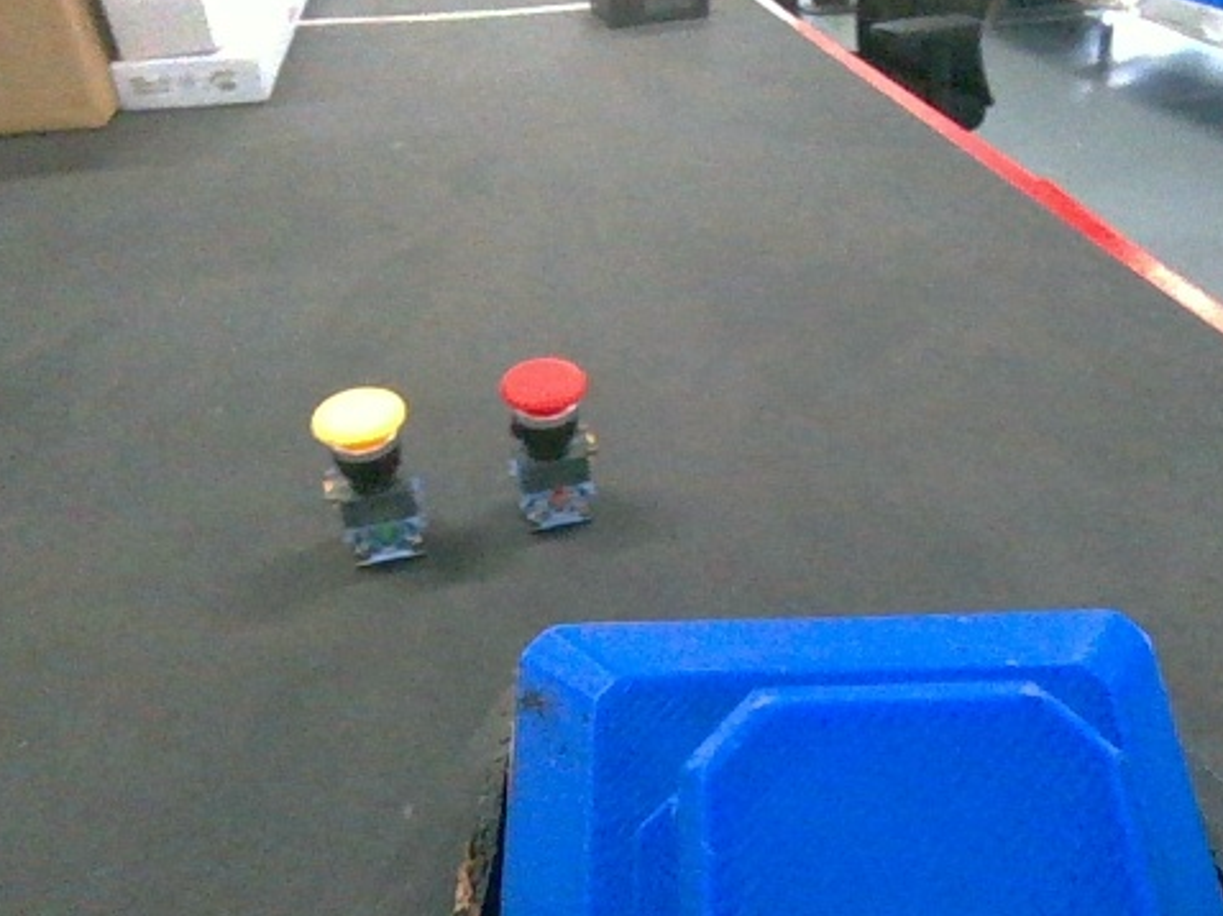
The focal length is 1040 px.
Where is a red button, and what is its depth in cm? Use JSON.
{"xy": [541, 387], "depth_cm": 46.2}
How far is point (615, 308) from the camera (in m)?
0.695
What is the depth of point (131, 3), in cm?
96.7
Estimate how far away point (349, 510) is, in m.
0.461
